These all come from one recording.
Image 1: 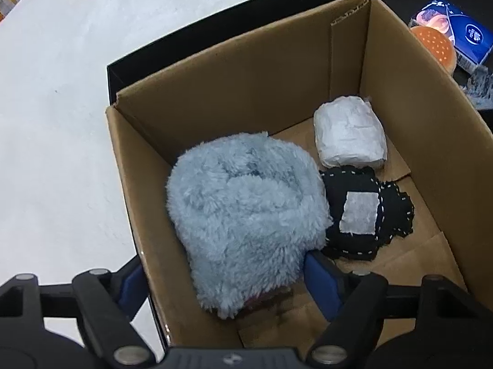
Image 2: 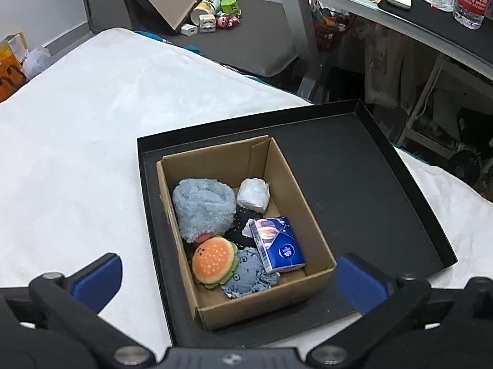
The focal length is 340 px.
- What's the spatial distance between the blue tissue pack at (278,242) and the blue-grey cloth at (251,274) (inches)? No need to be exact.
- about 2 in
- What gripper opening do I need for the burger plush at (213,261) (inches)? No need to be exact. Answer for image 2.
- about 2 in
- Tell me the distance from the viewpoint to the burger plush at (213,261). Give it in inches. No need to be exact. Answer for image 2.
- about 16 in
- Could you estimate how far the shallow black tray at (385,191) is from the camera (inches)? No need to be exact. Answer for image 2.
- about 20 in
